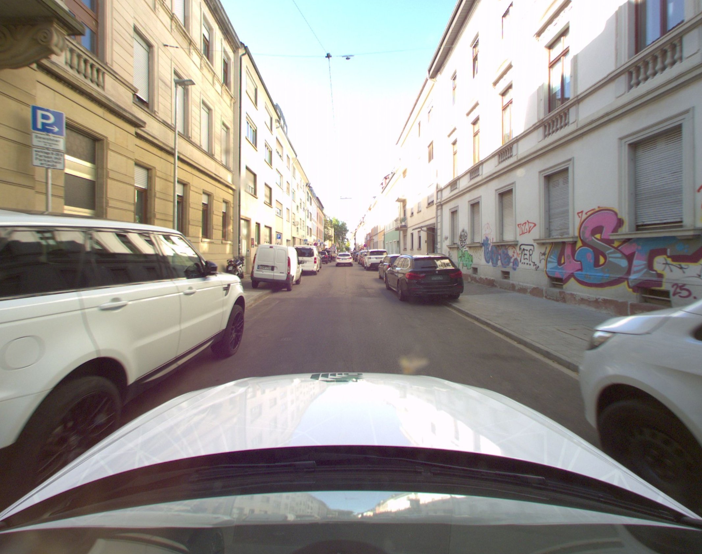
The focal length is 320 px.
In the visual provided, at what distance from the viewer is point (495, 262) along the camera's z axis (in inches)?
504

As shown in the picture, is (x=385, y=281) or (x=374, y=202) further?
(x=374, y=202)

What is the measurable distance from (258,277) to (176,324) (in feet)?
30.8

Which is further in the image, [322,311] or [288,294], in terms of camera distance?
[288,294]

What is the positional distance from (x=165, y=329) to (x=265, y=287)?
32.7ft

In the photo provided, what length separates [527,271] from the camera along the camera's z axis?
1055cm

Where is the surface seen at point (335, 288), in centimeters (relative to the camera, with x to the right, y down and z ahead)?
(-68, 46, 1307)

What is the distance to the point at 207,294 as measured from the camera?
3.72 metres

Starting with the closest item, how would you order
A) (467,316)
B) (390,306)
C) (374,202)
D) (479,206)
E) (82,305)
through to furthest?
(82,305)
(467,316)
(390,306)
(479,206)
(374,202)

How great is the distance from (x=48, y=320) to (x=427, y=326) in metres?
6.16

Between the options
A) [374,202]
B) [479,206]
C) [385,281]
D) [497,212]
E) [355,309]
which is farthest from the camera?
[374,202]

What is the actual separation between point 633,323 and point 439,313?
241 inches

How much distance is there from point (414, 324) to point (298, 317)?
8.55 ft

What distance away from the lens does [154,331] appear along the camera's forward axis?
106 inches

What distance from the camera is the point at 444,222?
19.2 m

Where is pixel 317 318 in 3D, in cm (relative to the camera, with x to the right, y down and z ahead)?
(-78, 93, 742)

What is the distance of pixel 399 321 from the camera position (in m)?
7.22

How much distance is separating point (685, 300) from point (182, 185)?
1346 centimetres

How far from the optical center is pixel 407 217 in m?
30.1

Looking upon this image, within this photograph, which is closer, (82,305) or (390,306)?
(82,305)

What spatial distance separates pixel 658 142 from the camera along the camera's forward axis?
6.27 meters

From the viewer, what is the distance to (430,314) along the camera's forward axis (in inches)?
319

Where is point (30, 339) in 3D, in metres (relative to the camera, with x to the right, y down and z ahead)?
(-1.73, 0.34, 1.65)
